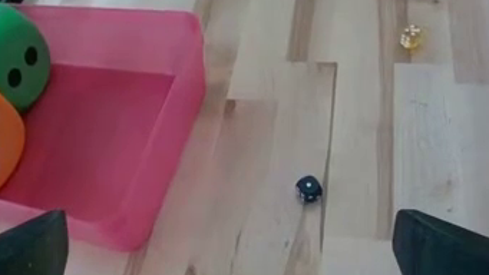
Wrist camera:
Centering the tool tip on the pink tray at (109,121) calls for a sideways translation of 0.083 m to the left.
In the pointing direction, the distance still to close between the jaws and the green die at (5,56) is 0.298 m.
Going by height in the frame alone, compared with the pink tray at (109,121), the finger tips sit lower.
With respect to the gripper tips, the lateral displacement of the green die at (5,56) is 0.169 m to the left.
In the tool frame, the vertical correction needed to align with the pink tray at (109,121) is 0.062 m down.
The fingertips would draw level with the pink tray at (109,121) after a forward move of 0.293 m.
